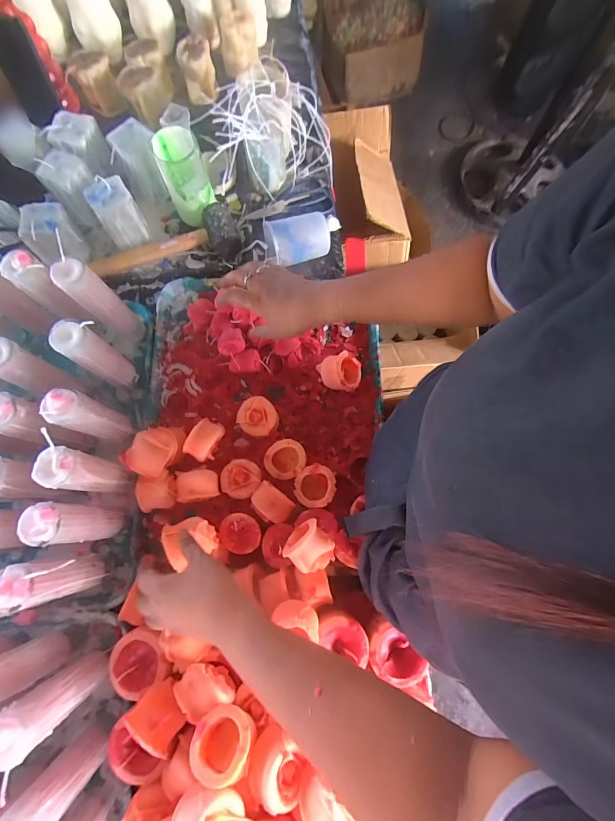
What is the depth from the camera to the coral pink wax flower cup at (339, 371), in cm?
53.8
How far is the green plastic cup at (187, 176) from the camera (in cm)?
57.5
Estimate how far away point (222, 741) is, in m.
0.324
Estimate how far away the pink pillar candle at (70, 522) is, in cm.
41.5
